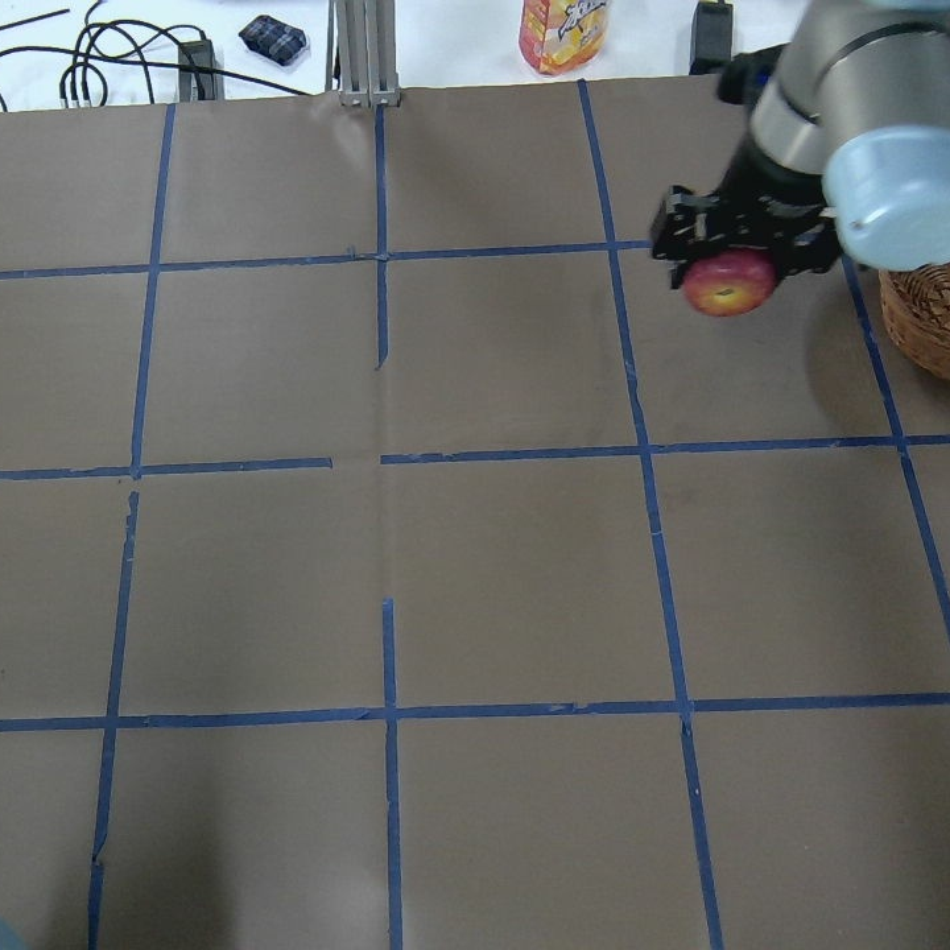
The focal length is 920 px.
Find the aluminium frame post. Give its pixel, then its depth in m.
(367, 29), 0.976 m
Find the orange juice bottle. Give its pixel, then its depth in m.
(554, 36), 1.166 m
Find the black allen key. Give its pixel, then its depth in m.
(52, 15), 1.284 m
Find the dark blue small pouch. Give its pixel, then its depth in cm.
(280, 41), 120.6 cm
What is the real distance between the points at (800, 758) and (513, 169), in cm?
65.9
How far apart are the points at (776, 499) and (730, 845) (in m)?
0.307
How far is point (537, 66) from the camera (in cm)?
116.6
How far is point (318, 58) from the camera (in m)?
1.216
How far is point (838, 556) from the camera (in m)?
0.825
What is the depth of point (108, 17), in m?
1.267
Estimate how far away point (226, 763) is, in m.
0.776
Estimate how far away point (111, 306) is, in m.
0.981
